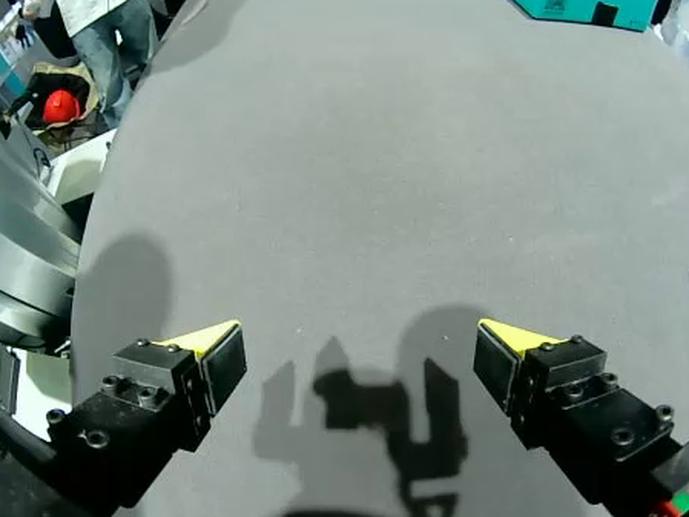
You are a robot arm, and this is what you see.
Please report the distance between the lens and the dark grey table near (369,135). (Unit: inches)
about 10.8 in
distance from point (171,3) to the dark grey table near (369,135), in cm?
about 252.9 cm
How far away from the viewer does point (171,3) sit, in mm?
about 1583 mm
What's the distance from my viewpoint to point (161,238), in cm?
about 26.6 cm
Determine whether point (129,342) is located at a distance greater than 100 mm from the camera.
yes
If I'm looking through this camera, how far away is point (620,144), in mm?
about 230 mm
